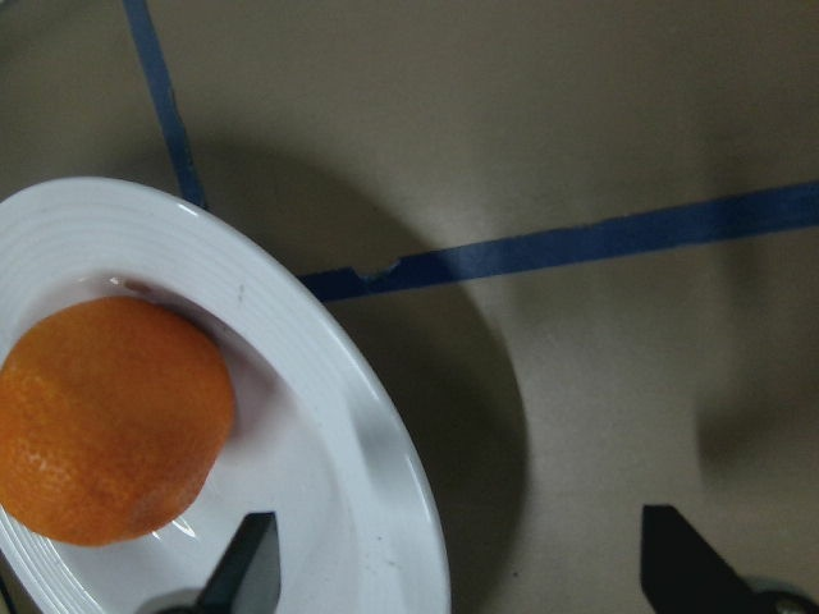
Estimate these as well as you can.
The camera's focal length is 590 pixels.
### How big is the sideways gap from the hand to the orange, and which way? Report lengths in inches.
left 3.8 in

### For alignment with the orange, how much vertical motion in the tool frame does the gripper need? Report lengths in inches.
up 1.3 in

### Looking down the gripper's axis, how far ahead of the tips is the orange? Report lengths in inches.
0.4 in

